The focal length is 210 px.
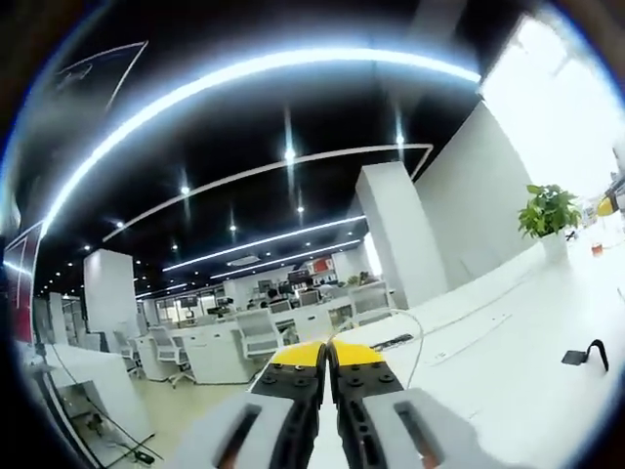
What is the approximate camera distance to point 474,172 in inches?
80.89

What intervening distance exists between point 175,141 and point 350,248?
11.968ft

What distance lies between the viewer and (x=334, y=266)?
4151 millimetres

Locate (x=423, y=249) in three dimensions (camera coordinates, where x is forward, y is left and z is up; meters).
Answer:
(2.505, -1.344, -0.044)

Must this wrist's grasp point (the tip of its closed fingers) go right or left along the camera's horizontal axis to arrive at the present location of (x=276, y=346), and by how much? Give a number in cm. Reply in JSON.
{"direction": "left", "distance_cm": 44.1}

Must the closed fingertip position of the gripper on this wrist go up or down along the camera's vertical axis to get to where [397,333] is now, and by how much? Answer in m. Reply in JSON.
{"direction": "down", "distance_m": 0.246}

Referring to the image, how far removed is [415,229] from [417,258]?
0.401 metres

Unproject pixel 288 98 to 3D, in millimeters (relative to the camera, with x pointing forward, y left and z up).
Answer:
(1679, 339, 1503)

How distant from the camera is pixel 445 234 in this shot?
2978 millimetres

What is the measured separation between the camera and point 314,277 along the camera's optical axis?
4112 mm

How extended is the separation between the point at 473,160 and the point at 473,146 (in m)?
0.202

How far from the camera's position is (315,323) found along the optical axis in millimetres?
2007

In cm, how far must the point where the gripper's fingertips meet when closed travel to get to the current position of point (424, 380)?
32.1

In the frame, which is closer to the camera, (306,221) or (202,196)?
(202,196)

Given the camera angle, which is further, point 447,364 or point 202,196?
point 202,196

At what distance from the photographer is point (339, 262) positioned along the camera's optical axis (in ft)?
13.672

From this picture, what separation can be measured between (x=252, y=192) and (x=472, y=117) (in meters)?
3.428

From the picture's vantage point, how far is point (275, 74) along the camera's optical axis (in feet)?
4.484

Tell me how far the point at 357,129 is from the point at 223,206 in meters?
2.487

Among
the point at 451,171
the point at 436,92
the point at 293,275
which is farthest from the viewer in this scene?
the point at 293,275

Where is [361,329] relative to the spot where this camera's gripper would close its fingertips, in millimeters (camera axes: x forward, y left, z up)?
(710, -176, -312)

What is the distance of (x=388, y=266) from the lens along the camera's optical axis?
8.934 feet

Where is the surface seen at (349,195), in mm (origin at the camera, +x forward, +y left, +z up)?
(3803, -513, 954)

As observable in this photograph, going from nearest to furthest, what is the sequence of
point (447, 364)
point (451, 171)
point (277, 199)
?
point (447, 364) < point (451, 171) < point (277, 199)

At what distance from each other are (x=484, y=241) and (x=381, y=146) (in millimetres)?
1960

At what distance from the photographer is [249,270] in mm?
4379

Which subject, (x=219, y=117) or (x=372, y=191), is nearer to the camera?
(x=219, y=117)
